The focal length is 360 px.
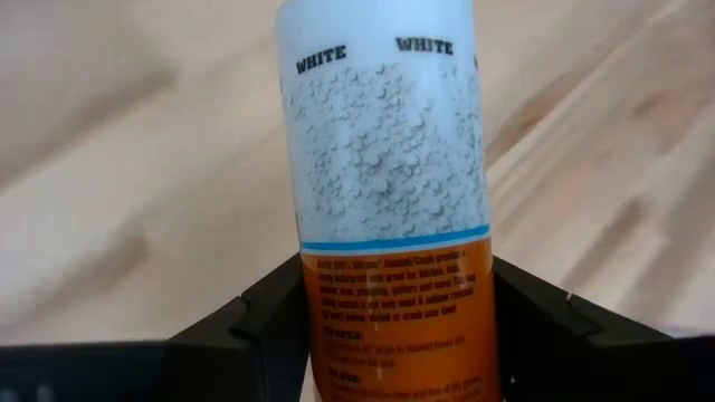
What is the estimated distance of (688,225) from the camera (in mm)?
277

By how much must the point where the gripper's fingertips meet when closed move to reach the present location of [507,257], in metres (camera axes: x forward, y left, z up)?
(0.109, -0.077, -0.016)

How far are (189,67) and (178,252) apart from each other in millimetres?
85

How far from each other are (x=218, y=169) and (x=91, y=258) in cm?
6.3

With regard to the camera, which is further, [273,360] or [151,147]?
[151,147]

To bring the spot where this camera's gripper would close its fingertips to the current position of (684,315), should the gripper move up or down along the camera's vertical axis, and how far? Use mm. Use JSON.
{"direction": "down", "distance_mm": 68}

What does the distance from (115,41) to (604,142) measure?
0.300m

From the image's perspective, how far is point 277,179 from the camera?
0.175 metres

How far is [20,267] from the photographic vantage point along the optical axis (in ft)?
0.457

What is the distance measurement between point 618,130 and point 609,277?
0.107 meters

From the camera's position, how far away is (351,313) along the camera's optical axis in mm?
70

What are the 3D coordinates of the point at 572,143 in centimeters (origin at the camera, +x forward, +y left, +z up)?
(24.4, -14.3, 3.9)

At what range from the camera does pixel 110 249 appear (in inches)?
5.89

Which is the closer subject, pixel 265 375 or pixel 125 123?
pixel 265 375

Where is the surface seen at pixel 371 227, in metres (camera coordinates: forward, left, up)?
(0.068, -0.002, -0.005)

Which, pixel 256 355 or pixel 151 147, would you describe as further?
pixel 151 147

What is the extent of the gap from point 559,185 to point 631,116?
3.69 inches

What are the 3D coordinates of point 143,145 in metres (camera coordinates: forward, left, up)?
(0.157, 0.097, 0.024)

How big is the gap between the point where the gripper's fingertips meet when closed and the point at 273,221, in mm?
84

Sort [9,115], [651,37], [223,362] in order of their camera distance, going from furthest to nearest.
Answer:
[651,37] > [9,115] > [223,362]

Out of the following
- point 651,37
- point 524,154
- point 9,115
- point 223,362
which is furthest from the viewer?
point 651,37

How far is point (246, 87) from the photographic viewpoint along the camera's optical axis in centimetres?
17.4

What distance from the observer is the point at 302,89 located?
7.3 centimetres

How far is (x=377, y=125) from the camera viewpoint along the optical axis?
6.7cm

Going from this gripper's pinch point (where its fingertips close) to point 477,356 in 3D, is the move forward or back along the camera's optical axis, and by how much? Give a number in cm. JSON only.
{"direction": "back", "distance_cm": 3.8}

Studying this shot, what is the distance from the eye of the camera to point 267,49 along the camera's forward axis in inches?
7.04

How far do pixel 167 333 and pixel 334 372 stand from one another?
4.50 inches
